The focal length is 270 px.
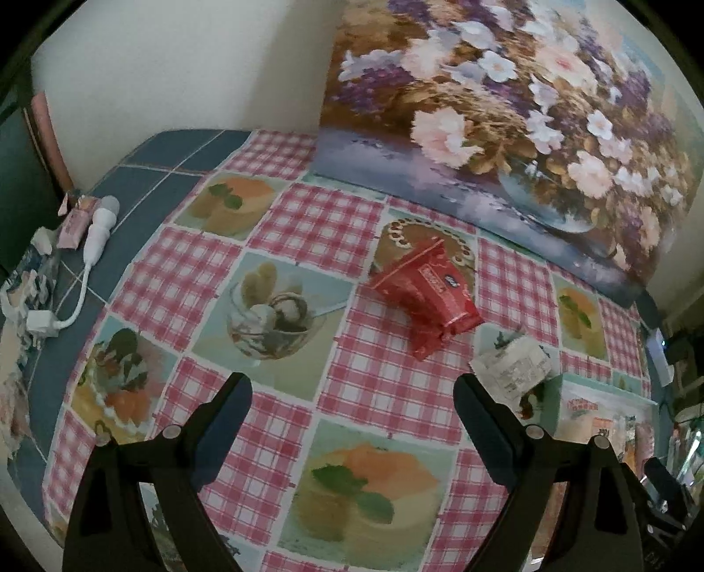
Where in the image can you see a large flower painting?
[506,110]

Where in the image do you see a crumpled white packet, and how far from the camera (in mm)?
[513, 367], 207 mm

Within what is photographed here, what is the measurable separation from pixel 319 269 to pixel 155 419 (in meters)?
0.207

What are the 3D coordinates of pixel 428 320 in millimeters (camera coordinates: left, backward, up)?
(-64, -215, -15)

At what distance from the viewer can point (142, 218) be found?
0.889ft

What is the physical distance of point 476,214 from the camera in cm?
30.8

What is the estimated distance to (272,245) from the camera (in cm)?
26.5

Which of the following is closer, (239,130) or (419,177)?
(419,177)

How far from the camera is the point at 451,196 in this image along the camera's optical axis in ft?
0.997

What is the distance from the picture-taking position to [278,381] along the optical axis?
7.92 inches

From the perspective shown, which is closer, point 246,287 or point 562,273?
point 246,287

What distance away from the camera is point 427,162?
0.285 metres

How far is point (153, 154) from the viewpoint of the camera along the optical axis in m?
0.355

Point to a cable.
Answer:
[98,229]

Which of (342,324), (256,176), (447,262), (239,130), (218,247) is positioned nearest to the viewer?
(447,262)

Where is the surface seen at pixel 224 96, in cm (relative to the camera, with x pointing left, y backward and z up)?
(23.2, -34.6, 37.7)

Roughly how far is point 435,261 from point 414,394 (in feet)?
0.361

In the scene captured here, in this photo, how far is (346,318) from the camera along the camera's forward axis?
0.771ft

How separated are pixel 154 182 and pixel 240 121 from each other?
194mm

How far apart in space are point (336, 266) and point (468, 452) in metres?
0.209
